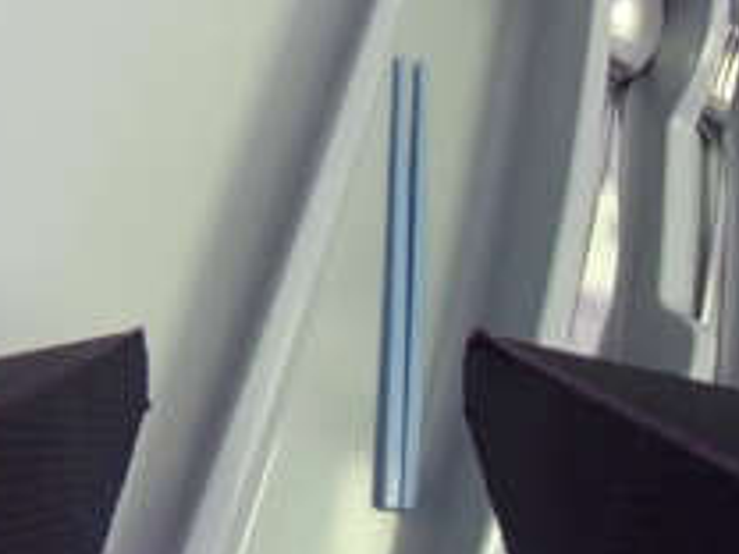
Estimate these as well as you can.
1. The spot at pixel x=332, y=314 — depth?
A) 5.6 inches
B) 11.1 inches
B)
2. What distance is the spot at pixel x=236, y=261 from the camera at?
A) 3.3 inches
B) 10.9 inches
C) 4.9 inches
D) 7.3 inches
B)
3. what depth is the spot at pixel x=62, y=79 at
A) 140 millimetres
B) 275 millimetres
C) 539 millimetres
B)
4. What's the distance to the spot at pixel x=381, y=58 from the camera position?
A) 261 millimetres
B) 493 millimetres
A)
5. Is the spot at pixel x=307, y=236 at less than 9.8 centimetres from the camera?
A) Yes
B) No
B)
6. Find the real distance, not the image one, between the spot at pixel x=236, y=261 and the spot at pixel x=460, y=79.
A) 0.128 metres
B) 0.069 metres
A)
